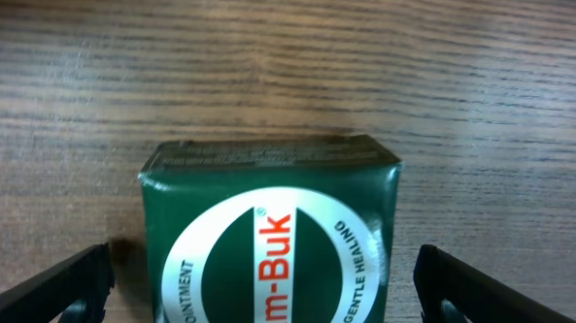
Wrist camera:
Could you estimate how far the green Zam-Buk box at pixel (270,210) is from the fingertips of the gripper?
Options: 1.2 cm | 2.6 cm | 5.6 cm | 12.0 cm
2.6 cm
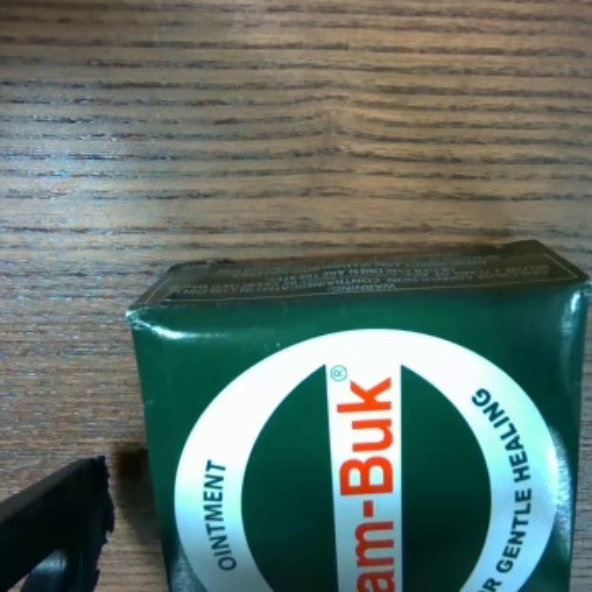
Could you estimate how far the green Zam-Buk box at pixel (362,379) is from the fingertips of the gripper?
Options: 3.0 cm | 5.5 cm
3.0 cm
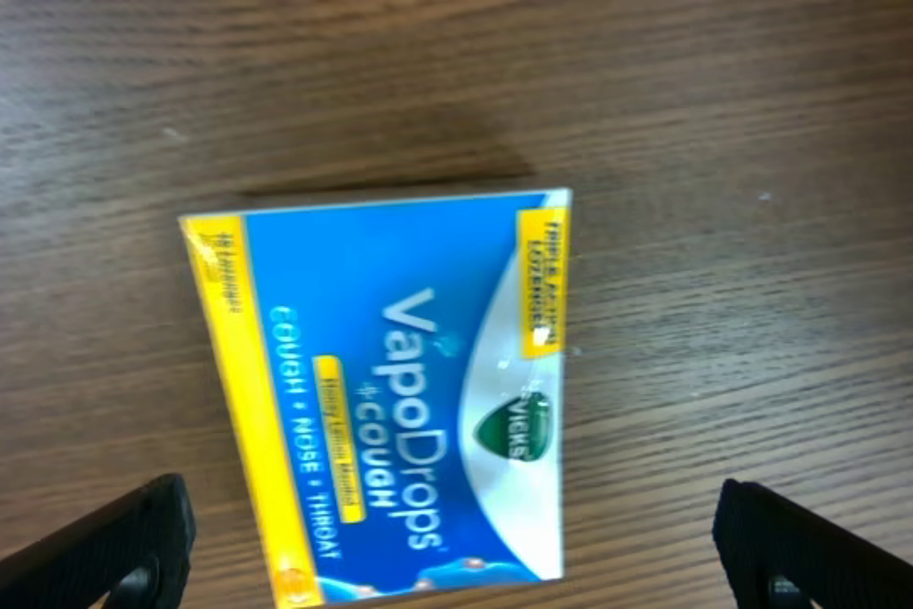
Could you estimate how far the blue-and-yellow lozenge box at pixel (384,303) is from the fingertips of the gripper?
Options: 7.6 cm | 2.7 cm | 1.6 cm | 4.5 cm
4.5 cm
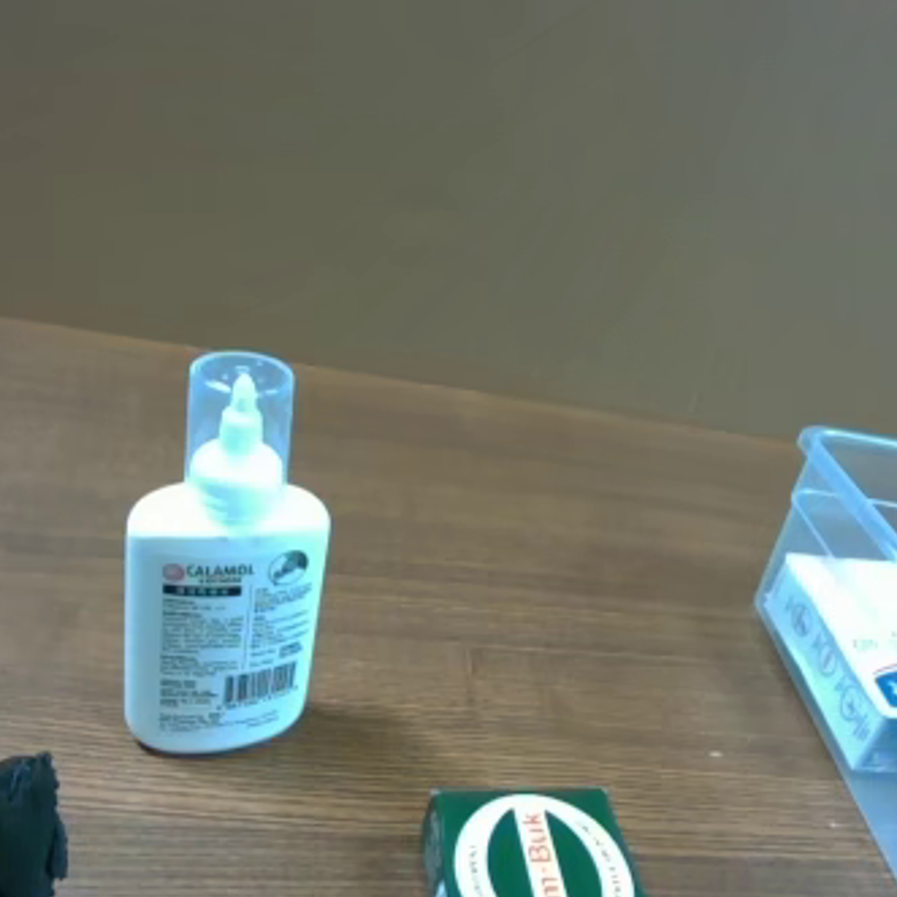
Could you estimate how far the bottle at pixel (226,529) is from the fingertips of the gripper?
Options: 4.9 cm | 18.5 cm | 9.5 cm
18.5 cm
